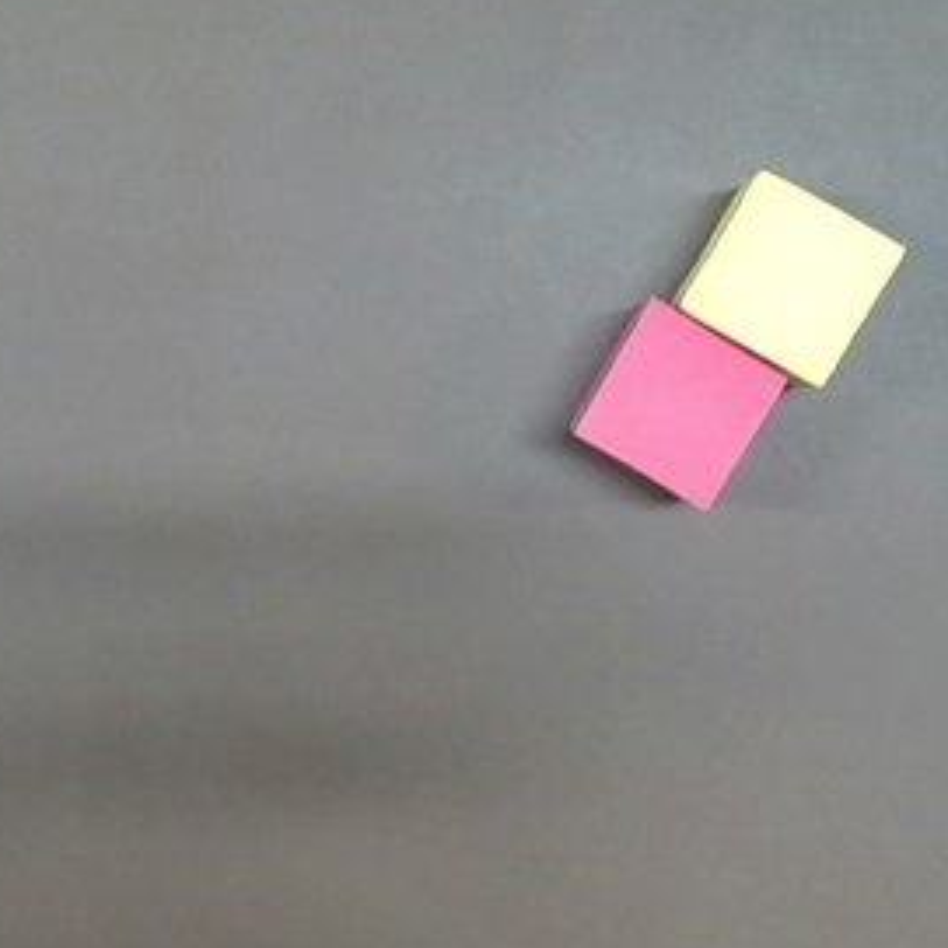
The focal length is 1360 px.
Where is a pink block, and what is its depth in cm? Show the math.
Position in the image: (680, 400)
Edges: (610, 363), (746, 444)
Span in pixels = √((746 − 610)² + (444 − 363)²) = 158 px
Physical span ≈ 6.0 cm
Depth = focal length × physical span ÷ span in pixels = 1360 × 6.0 ÷ 158 = 51.6 cm
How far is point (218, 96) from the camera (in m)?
0.557
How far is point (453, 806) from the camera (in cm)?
60.7
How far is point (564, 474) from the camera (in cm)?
57.6
